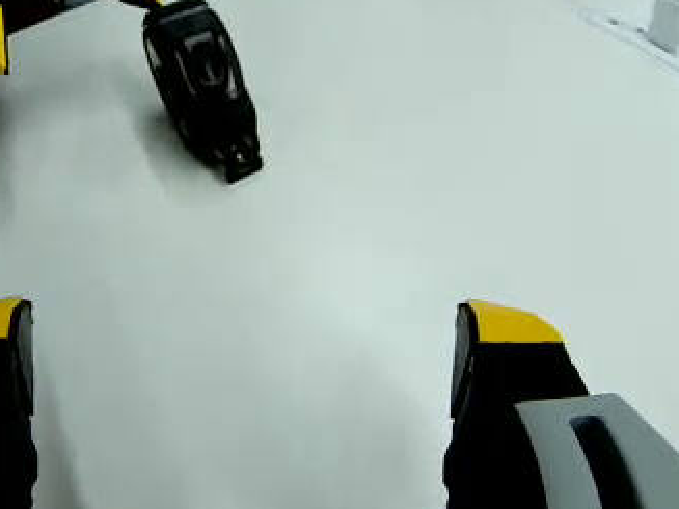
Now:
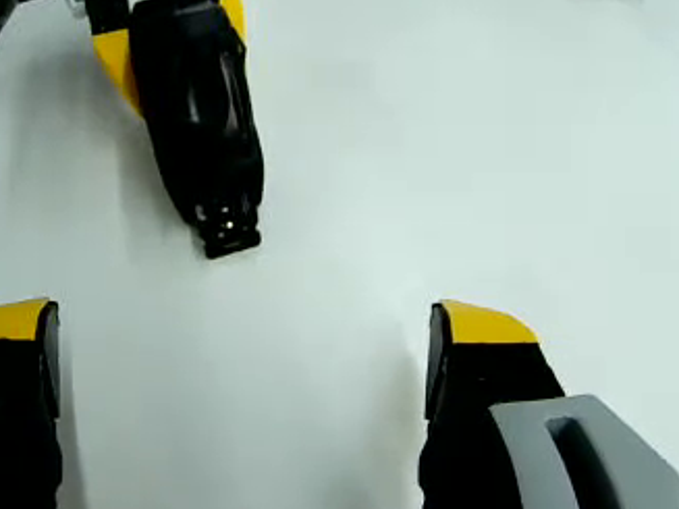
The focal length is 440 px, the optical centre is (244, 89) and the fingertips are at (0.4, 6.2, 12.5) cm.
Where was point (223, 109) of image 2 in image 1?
[225, 75]
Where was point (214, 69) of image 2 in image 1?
[217, 48]
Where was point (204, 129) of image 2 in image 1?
[216, 90]
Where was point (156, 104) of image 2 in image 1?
[179, 81]
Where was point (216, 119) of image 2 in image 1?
[223, 82]
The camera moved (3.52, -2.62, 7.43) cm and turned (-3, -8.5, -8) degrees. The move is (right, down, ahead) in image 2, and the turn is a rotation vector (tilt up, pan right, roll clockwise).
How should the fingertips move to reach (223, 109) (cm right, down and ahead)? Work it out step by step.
Same point in image 1: (225, 75)
Lens distortion: small
Corrected for the turn = (225, 75) rotated by (3, 8.5, 8) degrees = (294, 54)
Shift in x = 294 - 223 = 71 px
Pixels from centre = 294 - 244 = 50 px
Depth = (focal length * move right - pixels from centre * move ahead) / shift = (440 * 3.52 - 50 * 7.43) / 71 = (1548.8 - 371.5) / 71 = 1177.3 / 71 = 16.6 cm
Right of the camera = (x - centre x) * depth / focal length = (223 - 244) * 16.6 / 440 = -0.8 cm
Down from the camera = (y - centre y) * depth / focal length = (109 - 89) * 16.6 / 440 = 0.8 cm
Offset = (right, down, depth) - fingertips = (-0.8, 0.8, 16.6) - (0.4, 6.2, 12.5) = (-1.2, -5.4, 4.1) cm
Between the fingers? no
